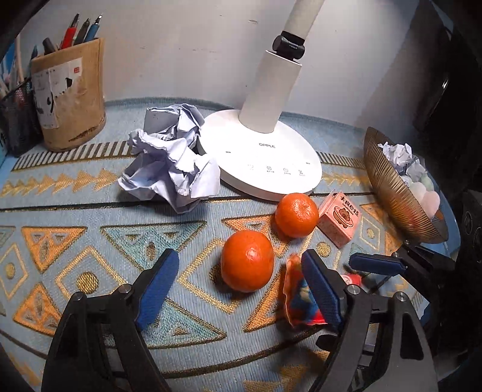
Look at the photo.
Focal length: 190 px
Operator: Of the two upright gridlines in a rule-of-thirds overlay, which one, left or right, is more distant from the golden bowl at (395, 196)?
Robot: left
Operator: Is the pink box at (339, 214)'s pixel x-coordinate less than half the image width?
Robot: no
